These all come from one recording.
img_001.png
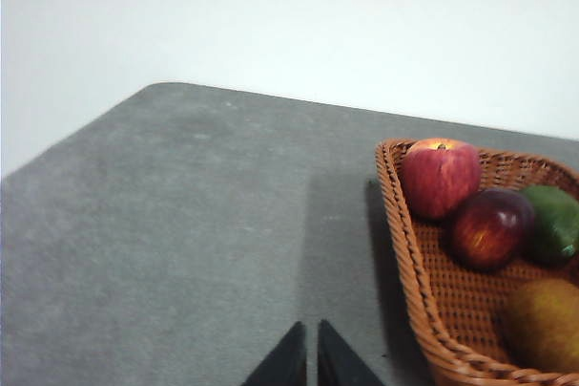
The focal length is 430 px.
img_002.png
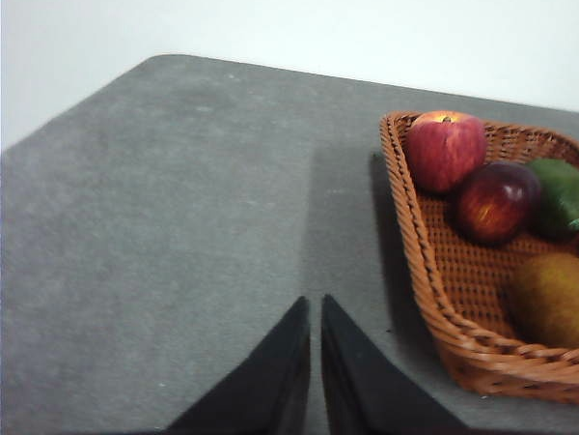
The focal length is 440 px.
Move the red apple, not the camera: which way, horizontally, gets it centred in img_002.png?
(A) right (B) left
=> (B) left
